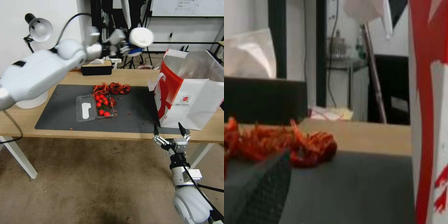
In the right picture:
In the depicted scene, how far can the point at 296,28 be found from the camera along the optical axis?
1.188 m

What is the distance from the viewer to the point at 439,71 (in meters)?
0.174

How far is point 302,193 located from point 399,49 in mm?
2268

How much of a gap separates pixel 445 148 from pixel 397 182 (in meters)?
0.264

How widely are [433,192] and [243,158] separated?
39.2cm

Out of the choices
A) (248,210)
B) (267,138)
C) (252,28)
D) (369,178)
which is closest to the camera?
(248,210)

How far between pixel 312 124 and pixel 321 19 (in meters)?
0.680

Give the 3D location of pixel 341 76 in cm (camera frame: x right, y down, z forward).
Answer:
(4.0, -16.2, 195.1)

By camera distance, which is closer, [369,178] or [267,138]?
[369,178]

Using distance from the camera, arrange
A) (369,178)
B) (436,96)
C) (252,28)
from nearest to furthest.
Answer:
1. (436,96)
2. (369,178)
3. (252,28)

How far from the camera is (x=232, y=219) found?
8.5cm

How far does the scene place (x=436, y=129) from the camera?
0.175 m

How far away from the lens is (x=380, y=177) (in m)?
0.445

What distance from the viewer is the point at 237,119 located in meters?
0.752

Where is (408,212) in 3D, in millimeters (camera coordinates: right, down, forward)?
(84, 87, 346)

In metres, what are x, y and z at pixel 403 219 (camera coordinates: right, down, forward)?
(0.074, 0.089, 0.331)

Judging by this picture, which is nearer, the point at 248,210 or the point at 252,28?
the point at 248,210

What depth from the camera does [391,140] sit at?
2.214ft

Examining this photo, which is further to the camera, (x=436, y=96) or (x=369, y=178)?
(x=369, y=178)

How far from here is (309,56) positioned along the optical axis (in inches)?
52.32

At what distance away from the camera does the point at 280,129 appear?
55.5 cm

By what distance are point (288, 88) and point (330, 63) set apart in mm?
1147

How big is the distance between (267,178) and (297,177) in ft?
1.147
